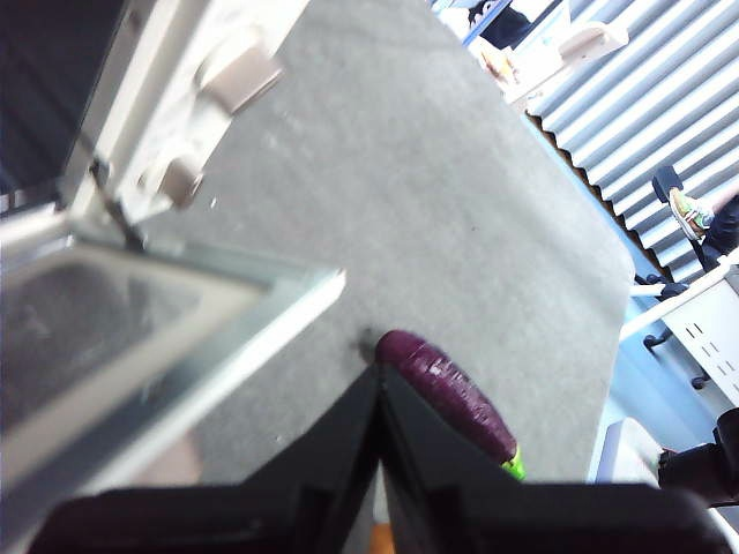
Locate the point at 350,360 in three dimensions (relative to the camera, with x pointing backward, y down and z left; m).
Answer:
(-0.404, 0.064, 0.022)

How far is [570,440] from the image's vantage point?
0.528 metres

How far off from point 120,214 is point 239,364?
0.148 m

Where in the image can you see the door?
(127, 336)

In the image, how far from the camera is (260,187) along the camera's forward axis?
43.4cm

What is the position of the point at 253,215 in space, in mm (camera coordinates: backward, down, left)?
(-414, -49, 99)

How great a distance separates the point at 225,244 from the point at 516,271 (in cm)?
37.2

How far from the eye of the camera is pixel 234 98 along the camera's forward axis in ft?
0.760

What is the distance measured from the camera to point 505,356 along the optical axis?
532mm

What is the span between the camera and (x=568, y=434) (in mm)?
530

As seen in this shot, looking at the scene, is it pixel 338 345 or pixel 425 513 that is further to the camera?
pixel 338 345

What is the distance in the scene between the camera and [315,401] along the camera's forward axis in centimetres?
36.4

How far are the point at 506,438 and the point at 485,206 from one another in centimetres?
33.5

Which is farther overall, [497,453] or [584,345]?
[584,345]

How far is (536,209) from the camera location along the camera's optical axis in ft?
2.478

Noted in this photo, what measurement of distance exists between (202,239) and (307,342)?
0.105 metres

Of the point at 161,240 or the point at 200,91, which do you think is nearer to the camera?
the point at 200,91

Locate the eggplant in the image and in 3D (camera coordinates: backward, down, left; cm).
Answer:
[443, 391], at (-40.2, 8.8, -5.0)

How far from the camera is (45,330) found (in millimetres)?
279
